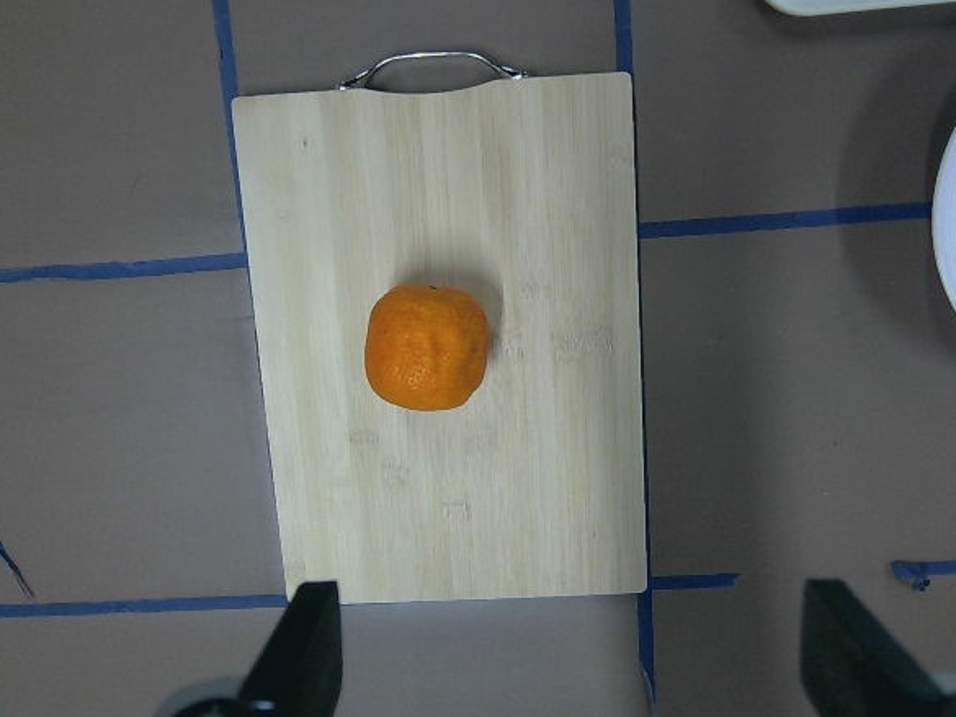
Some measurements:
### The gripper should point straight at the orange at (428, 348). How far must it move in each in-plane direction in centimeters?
5.5 to the left, then 1.9 up

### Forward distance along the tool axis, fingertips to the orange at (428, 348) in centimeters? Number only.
25.4

